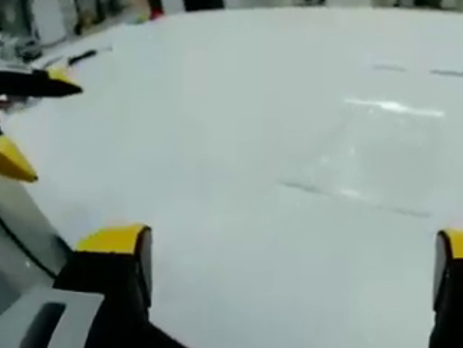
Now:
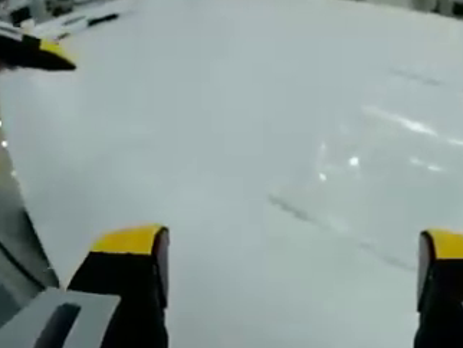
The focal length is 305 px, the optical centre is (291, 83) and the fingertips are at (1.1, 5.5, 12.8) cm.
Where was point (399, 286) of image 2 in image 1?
[404, 233]
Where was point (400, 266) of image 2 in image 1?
[405, 214]
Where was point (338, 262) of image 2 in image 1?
[350, 221]
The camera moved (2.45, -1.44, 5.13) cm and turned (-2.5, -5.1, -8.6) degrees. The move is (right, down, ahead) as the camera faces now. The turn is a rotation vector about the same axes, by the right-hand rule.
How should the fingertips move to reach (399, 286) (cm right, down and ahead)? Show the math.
Same point in image 1: (404, 233)
Lens distortion: too large to triangulate
Estimated depth ≈ 18.7 cm
Right of the camera ≈ 8.4 cm
Down from the camera ≈ 15.8 cm
From the fingertips = (right, down, depth) − fingertips = (8.4, 15.8, 18.7) − (1.1, 5.5, 12.8) = (7.3, 10.3, 5.9) cm
Would the fingertips close on that exact spot? no
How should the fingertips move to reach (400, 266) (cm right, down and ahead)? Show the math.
Same point in image 1: (405, 214)
Lens distortion: too large to triangulate
Estimated depth ≈ 20.4 cm
Right of the camera ≈ 8.9 cm
Down from the camera ≈ 14.9 cm
From the fingertips = (right, down, depth) − fingertips = (8.9, 14.9, 20.4) − (1.1, 5.5, 12.8) = (7.8, 9.4, 7.6) cm
Would the fingertips close on that exact spot? no
